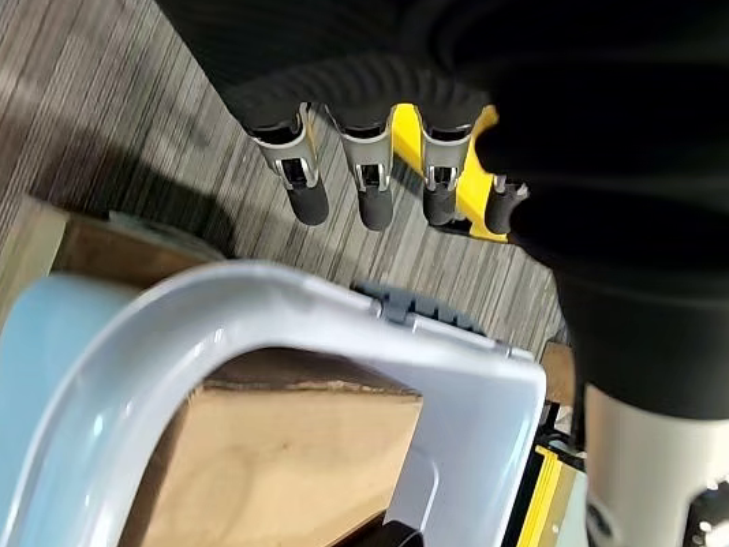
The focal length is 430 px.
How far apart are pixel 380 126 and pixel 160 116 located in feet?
1.852

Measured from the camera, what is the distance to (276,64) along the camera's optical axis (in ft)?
0.270

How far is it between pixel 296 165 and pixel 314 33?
0.067m

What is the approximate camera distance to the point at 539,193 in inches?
2.51

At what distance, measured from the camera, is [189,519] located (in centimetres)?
22.2

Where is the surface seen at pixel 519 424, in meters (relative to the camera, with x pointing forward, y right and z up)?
(0.426, 0.163, -0.160)

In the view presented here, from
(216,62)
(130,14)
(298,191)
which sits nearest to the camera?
(216,62)

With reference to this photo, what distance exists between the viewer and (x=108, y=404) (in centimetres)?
12.4

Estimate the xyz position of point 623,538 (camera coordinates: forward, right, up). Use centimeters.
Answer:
(6.8, 4.6, -4.7)

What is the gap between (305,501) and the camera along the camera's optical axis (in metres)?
0.297

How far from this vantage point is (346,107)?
0.094m

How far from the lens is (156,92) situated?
23.59 inches

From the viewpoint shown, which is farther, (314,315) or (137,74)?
(137,74)

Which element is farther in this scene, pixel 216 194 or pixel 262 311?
pixel 216 194

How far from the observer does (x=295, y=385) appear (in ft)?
0.869

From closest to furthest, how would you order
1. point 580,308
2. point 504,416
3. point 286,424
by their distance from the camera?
point 580,308, point 286,424, point 504,416

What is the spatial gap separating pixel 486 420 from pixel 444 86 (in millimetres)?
423

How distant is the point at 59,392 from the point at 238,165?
610 mm

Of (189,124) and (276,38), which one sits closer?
(276,38)

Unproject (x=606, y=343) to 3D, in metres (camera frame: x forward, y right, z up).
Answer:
(0.059, 0.035, -0.010)

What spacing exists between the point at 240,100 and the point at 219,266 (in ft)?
0.234

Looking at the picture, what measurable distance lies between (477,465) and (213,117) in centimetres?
58.6

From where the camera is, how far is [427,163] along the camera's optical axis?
15.4 centimetres
